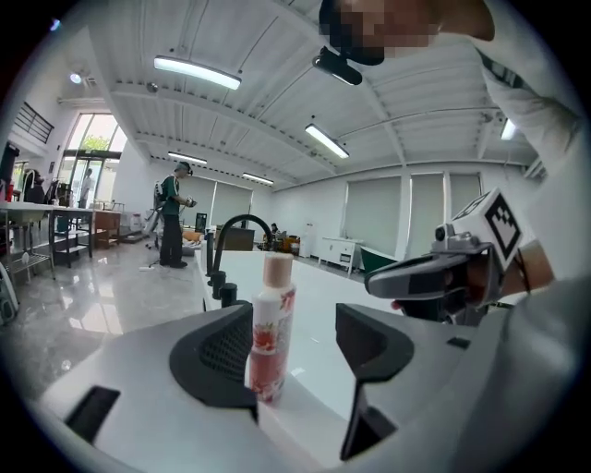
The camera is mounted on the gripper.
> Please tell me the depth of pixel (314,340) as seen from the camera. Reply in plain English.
Pixel (314,340) lies at roughly 0.32 m from the camera.
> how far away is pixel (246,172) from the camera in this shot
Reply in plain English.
The camera is separated from pixel (246,172) by 4.79 m.
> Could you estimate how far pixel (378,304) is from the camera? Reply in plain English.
In this image, the depth of pixel (378,304) is roughly 0.55 m.
